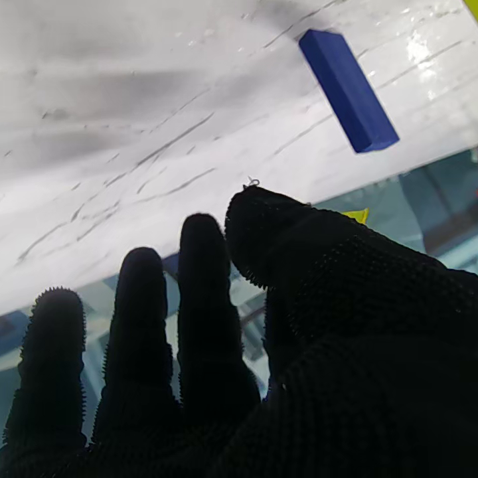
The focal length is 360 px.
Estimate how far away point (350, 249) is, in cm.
6.7
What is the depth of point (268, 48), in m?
0.114
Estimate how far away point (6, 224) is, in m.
0.150
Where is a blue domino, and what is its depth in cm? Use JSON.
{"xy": [348, 91], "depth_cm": 11.2}
